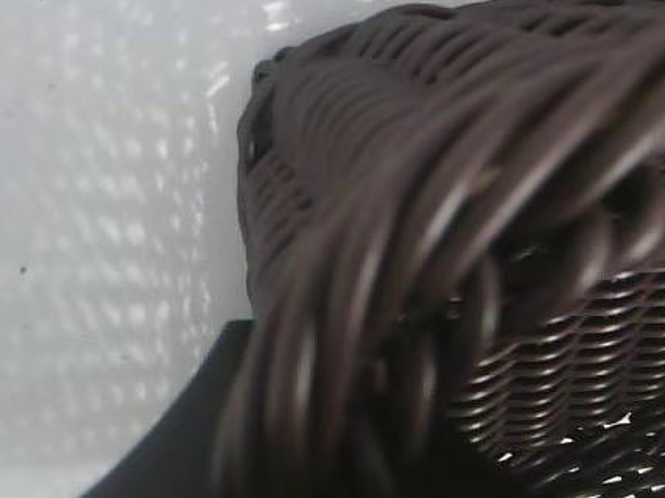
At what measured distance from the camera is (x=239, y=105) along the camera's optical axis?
16.0cm

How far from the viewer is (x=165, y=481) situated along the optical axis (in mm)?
76

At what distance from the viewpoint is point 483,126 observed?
0.208 ft

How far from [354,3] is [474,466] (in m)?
0.105

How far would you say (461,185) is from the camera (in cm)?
6.2

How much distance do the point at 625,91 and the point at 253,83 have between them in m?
0.104

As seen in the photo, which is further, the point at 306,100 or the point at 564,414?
the point at 564,414

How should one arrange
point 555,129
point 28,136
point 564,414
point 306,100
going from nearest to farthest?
point 555,129 < point 306,100 < point 28,136 < point 564,414

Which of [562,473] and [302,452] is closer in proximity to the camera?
[302,452]

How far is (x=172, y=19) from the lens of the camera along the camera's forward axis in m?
0.146

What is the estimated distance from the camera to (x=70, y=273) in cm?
16.5

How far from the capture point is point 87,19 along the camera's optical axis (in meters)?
0.140

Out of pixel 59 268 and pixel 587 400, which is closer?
pixel 59 268

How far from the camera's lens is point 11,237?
6.12 inches

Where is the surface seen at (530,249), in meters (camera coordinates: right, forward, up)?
(0.016, 0.067, 0.000)

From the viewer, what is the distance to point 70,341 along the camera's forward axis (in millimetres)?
173

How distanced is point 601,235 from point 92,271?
12.3 cm

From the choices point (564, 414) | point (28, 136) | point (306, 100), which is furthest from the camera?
point (564, 414)

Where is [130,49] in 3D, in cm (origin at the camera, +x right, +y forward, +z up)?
(-3.7, 14.6, 3.7)

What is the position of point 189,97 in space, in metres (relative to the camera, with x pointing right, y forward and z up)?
(-0.028, 0.155, 0.030)

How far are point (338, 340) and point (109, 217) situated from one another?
10.8 cm

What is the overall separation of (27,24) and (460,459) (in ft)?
0.342
